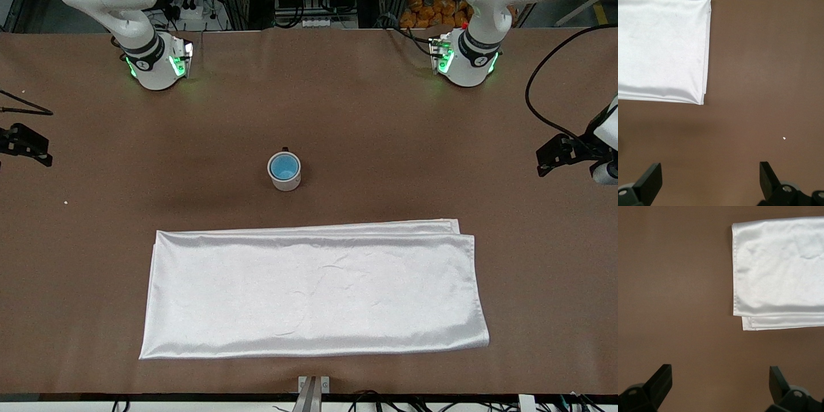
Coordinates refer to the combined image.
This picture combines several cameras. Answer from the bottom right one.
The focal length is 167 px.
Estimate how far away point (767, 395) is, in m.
0.599
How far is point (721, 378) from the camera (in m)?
0.599
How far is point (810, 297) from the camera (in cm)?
56.0
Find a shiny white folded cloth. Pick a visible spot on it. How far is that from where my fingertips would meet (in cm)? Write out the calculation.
Where the fingertips would meet: pixel (721, 373), depth ≈ 16.4 cm
Shiny white folded cloth: pixel (798, 266), depth ≈ 55.5 cm
Forward = object depth - fingertip depth = 55.5 - 16.4 = 39.1 cm
Right of the fingertips ≈ 23.7 cm
Down from the fingertips ≈ -21.1 cm
Distance = √(forward² + right² + down²) = √(39.1² + 23.7² + (-21.1)²) = 50.4 cm
